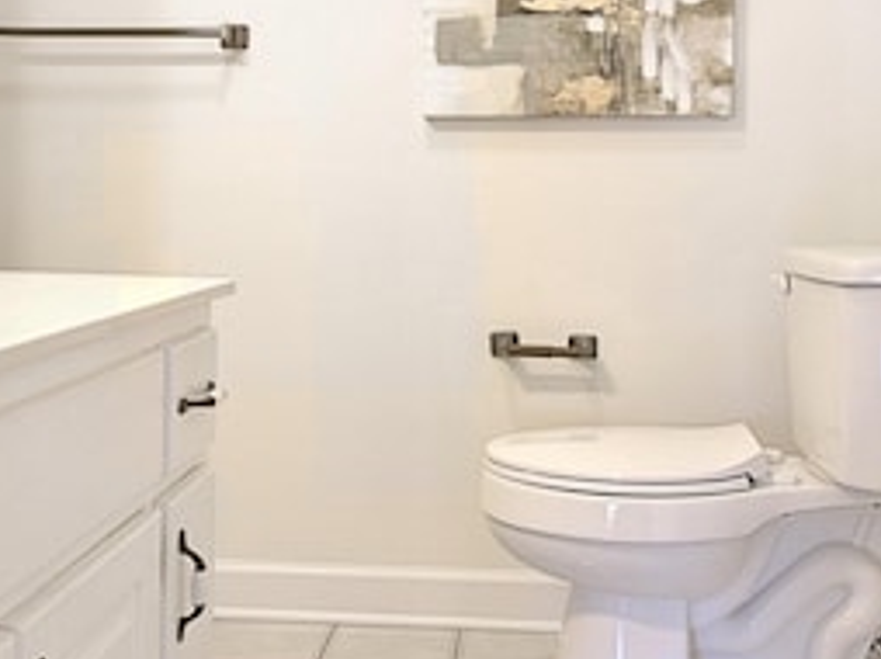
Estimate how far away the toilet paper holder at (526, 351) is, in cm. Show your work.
Endpoints: (488, 345), (599, 347)
Actual size: about 21.6 cm
Apparent size = sqrt((599 - 488)^2 + (347 - 345)^2) = 111 px
Focal length: about 1090 px
Depth = focal length * actual size / apparent size = 1090 * 21.6 / 111 = 212.1 cm
